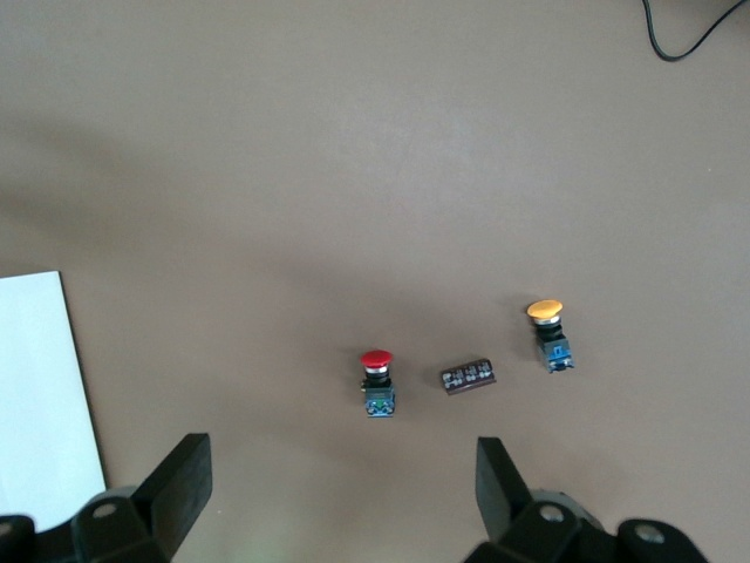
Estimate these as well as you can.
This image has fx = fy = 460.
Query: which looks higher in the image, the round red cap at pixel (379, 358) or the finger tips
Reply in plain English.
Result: In the image, the round red cap at pixel (379, 358) appears higher than the finger tips.
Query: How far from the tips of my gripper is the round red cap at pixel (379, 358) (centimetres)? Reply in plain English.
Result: Measured from the fingertips, the round red cap at pixel (379, 358) is 39.5 centimetres away.
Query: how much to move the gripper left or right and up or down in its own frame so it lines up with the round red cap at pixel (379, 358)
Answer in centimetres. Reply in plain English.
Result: To line the gripper up with the round red cap at pixel (379, 358) in its own frame, it should move 1.6 centimetres to the right and 7.7 centimetres down.
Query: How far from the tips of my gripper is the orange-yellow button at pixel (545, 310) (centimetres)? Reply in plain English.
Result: Measured from the fingertips, the orange-yellow button at pixel (545, 310) is 41.3 centimetres away.
